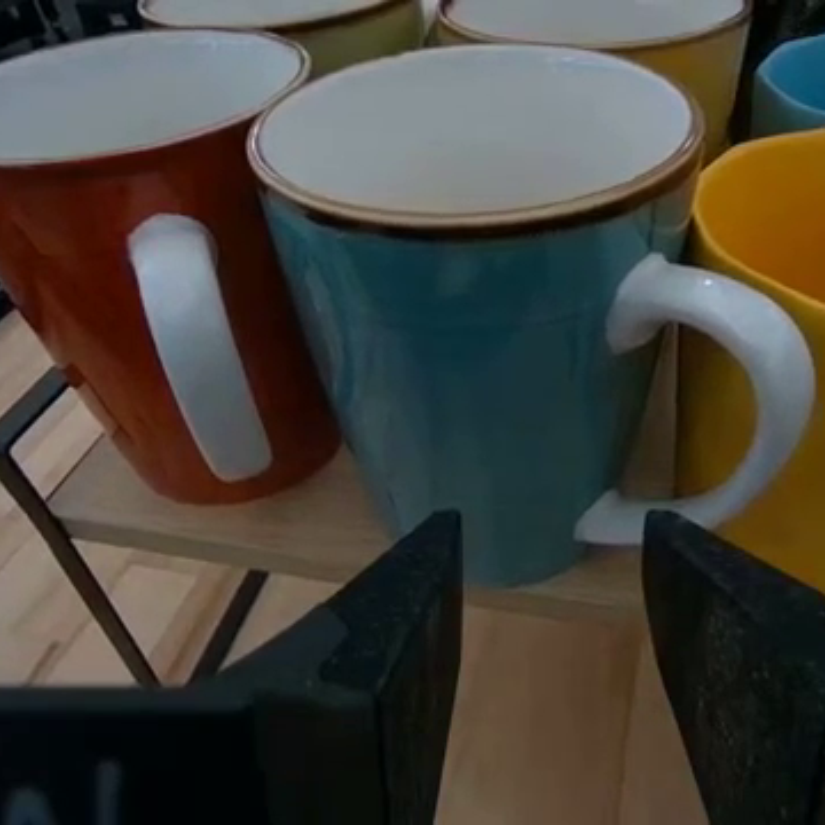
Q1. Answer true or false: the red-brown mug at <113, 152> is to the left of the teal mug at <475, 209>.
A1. True.

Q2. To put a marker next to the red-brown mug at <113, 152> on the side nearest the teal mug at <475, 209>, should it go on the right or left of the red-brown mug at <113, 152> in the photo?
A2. Right.

